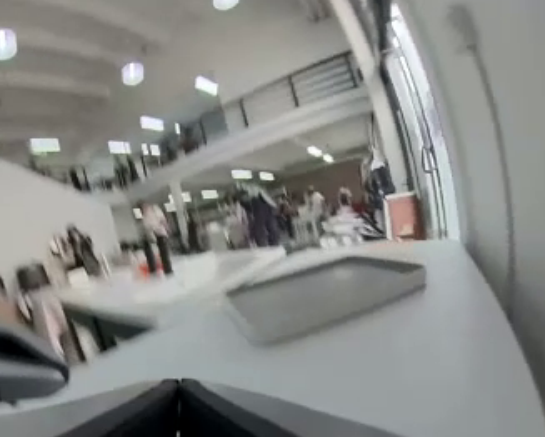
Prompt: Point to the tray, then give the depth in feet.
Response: (324, 291), 1.7 ft

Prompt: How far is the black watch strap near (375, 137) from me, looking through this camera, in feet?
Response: No black watch strap in this image

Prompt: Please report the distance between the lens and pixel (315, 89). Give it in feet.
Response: 17.2 ft

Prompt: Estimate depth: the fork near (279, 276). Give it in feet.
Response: No fork in this image

